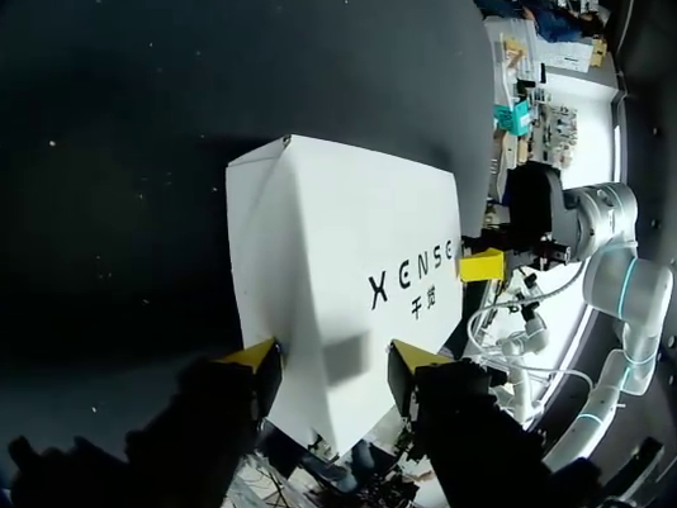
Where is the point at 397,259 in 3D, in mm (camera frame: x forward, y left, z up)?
(131, -29, -3)

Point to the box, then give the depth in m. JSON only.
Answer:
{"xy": [348, 266], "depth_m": 0.101}

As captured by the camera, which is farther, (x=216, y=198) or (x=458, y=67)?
(x=458, y=67)

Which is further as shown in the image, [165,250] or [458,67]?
[458,67]

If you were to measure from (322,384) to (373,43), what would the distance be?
215mm

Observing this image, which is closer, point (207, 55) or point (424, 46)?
point (207, 55)

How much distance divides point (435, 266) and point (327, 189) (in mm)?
110

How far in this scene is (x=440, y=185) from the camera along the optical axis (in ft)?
0.603

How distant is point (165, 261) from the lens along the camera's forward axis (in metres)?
0.095

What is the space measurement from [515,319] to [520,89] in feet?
12.016

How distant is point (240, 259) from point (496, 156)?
4.208 ft

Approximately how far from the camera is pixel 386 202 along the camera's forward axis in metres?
0.121

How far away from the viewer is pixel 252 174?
0.095m

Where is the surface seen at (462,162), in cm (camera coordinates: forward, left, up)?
(36.0, -18.8, 13.8)

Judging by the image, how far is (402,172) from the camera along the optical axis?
136 mm

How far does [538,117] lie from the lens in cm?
330.1

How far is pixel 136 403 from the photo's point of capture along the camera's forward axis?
3.51 inches

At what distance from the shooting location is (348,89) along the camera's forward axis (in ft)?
0.483
